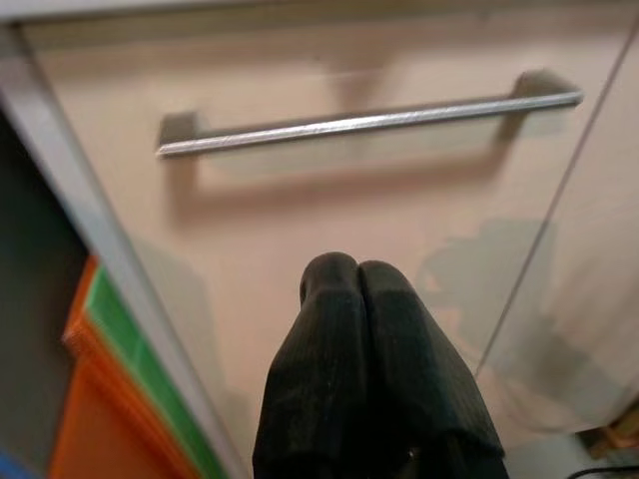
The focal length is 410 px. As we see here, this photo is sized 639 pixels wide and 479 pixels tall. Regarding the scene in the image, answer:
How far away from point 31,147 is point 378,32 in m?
0.198

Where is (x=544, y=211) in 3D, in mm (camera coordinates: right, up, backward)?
(189, 24, -346)

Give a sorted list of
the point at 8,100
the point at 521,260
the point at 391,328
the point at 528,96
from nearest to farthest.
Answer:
the point at 391,328, the point at 8,100, the point at 528,96, the point at 521,260

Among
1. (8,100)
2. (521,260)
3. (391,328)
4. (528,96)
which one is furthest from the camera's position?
(521,260)

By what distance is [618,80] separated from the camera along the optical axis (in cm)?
27.3

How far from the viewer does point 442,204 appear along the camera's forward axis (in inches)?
12.35

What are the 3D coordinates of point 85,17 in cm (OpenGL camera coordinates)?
(-10.7, 9.9, -17.9)

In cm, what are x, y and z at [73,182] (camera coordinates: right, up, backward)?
(-14.7, 3.3, -23.5)

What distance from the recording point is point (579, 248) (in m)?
0.395

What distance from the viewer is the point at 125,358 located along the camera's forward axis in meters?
0.329

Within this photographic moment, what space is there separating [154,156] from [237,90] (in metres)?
0.062

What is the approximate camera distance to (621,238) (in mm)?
398

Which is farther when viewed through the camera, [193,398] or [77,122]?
[193,398]

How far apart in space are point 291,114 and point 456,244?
0.639ft

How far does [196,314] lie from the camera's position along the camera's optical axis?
33.5cm

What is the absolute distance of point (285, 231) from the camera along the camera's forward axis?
296mm

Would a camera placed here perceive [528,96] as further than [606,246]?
No

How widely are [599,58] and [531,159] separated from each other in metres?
0.075

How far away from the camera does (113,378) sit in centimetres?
32.5

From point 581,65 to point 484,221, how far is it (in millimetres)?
129

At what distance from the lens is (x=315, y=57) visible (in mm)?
216

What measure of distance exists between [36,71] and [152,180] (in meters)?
0.076

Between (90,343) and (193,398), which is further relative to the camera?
(193,398)
